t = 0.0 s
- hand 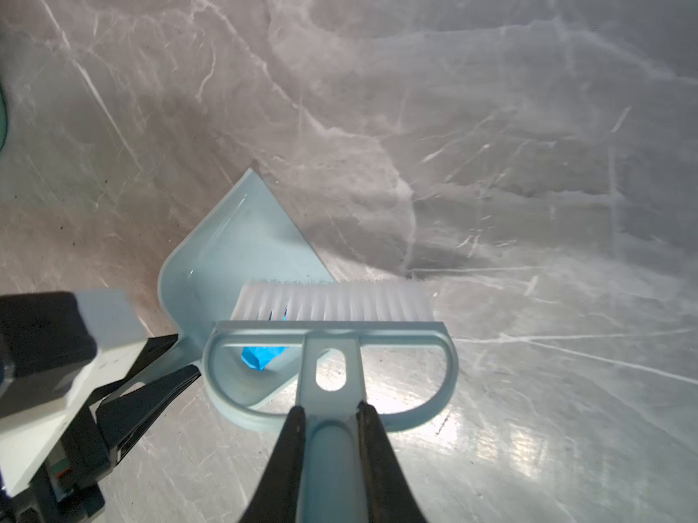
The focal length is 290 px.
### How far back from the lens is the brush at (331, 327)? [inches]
Estimated at 4.7 inches.

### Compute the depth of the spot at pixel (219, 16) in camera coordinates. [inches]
8.3 inches from the camera.

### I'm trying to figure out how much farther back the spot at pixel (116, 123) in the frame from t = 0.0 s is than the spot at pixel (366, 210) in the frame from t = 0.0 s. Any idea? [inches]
2.5 inches.

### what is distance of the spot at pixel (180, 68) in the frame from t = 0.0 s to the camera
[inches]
Roughly 8.9 inches.

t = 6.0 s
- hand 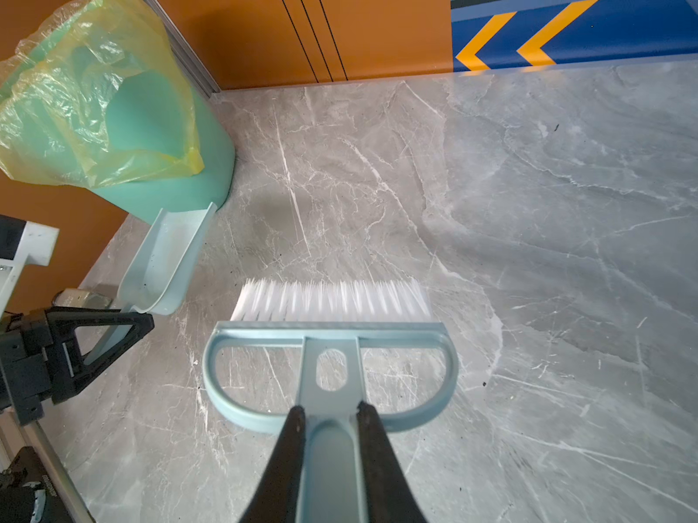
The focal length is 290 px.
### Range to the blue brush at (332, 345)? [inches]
Maybe 4.6 inches.

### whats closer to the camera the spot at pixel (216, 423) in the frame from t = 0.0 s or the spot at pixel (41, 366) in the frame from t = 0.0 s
It looks like the spot at pixel (41, 366) in the frame from t = 0.0 s is nearer.

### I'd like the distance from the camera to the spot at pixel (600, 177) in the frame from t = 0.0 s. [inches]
Somewhere near 5.9 inches.

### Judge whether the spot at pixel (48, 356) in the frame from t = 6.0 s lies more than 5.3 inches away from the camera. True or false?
true

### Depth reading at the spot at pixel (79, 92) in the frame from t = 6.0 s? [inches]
Maybe 10.8 inches.

